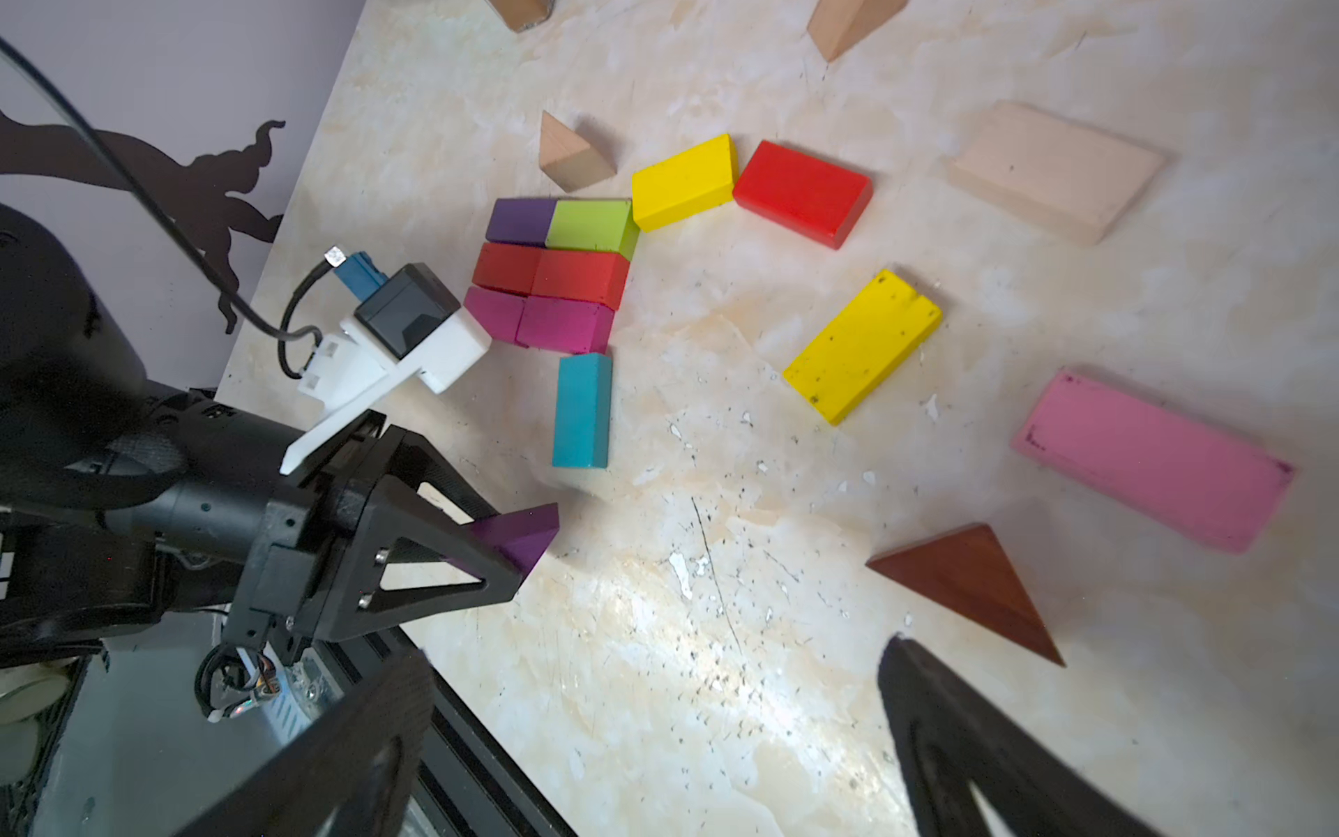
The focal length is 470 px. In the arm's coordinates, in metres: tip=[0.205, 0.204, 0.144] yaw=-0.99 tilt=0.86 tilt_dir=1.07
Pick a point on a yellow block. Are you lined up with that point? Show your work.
Yellow block: pixel (890, 318)
Going straight down, the gripper lands at: (802, 602)
Gap right in the picture ≈ 0.048 m
Gap up in the picture ≈ 0.112 m
Picture right, in the arm's axes = (cos(yaw), sin(yaw)) = (cos(-0.99), sin(-0.99)) = (0.549, -0.836)
Picture up, in the arm's axes = (-sin(yaw), cos(yaw)) = (0.836, 0.549)
Move = gap right * picture right + gap up * picture up = 0.048 * (0.549, -0.836) + 0.112 * (0.836, 0.549) = (0.120, 0.021) m
New position = tip + move = (0.205, 0.204) + (0.120, 0.021) = (0.325, 0.225) m
Distance to move = sqrt(0.120^2 + 0.021^2) = 0.122 m
Lined up (within 0.02 m)? 0.122 >= 0.02, so no
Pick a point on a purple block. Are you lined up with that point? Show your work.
Purple block: pixel (518, 224)
Going straight down, the gripper lands at: (802, 602)
Gap right in the picture ≈ -0.177 m
Gap up in the picture ≈ 0.225 m
Picture right, in the arm's axes = (cos(yaw), sin(yaw)) = (cos(-0.99), sin(-0.99)) = (0.549, -0.836)
Picture up, in the arm's axes = (-sin(yaw), cos(yaw)) = (0.836, 0.549)
Move = gap right * picture right + gap up * picture up = -0.177 * (0.549, -0.836) + 0.225 * (0.836, 0.549) = (0.091, 0.271) m
New position = tip + move = (0.205, 0.204) + (0.091, 0.271) = (0.296, 0.475) m
Distance to move = sqrt(0.091^2 + 0.271^2) = 0.286 m
Lined up (within 0.02 m)? 0.286 >= 0.02, so no
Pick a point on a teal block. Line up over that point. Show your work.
Teal block: pixel (583, 370)
Going straight down, the gripper lands at: (802, 602)
Gap right in the picture ≈ -0.115 m
Gap up in the picture ≈ 0.115 m
Picture right, in the arm's axes = (cos(yaw), sin(yaw)) = (cos(-0.99), sin(-0.99)) = (0.549, -0.836)
Picture up, in the arm's axes = (-sin(yaw), cos(yaw)) = (0.836, 0.549)
Move = gap right * picture right + gap up * picture up = -0.115 * (0.549, -0.836) + 0.115 * (0.836, 0.549) = (0.033, 0.159) m
New position = tip + move = (0.205, 0.204) + (0.033, 0.159) = (0.238, 0.363) m
Distance to move = sqrt(0.033^2 + 0.159^2) = 0.162 m
Lined up before the move (within 0.02 m)? 0.162 >= 0.02, so no
